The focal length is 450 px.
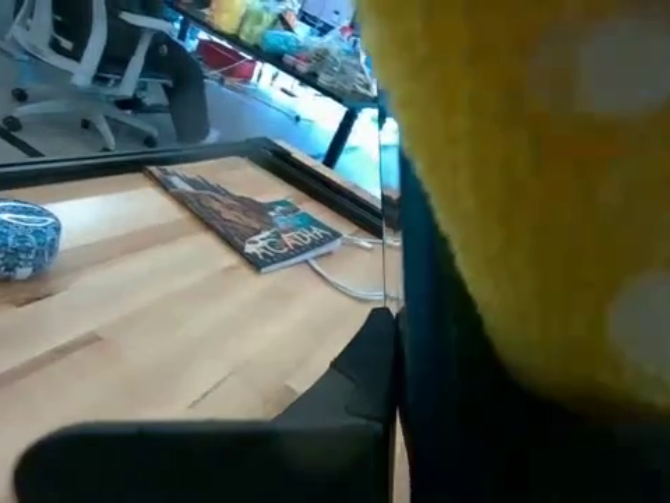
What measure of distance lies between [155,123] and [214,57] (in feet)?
3.700

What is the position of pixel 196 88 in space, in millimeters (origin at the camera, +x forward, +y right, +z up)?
(2844, -838, 992)

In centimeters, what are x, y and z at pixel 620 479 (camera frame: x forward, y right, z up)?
(3.4, 2.3, -1.8)

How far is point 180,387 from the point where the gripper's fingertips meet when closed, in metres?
0.277

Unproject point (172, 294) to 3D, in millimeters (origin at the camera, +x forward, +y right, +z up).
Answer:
(423, -146, -39)

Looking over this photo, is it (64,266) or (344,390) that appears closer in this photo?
(344,390)

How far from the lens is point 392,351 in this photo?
8.1 centimetres

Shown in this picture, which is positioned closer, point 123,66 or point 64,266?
point 64,266

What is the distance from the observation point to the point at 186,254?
48.6cm

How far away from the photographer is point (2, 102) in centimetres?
251.4

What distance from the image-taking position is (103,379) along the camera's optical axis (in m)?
0.320

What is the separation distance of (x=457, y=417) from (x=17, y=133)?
2.791 m

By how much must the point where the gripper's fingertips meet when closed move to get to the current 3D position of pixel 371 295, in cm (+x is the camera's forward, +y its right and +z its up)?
(46.5, 2.8, -3.6)

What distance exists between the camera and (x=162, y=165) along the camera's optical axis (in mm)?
621

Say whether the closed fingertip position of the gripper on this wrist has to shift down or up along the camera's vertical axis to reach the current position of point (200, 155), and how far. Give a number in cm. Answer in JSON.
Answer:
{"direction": "up", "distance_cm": 16.1}

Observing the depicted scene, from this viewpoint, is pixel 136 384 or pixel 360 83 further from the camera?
pixel 360 83

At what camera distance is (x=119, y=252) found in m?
0.444

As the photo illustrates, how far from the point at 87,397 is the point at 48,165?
0.970 ft

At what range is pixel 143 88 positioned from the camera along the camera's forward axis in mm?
2661

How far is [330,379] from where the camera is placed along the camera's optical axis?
0.232 feet

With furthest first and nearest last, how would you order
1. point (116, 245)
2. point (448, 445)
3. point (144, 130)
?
point (144, 130) > point (116, 245) > point (448, 445)

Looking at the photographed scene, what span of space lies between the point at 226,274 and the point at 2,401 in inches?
9.06

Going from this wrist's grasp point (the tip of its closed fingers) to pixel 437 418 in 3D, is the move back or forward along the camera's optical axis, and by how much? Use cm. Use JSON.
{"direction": "back", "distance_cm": 4.4}

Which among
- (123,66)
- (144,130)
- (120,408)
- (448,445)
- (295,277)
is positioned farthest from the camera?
(144,130)

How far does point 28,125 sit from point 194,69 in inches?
36.18

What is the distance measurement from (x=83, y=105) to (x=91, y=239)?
2.608 meters

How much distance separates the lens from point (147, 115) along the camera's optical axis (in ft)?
9.301
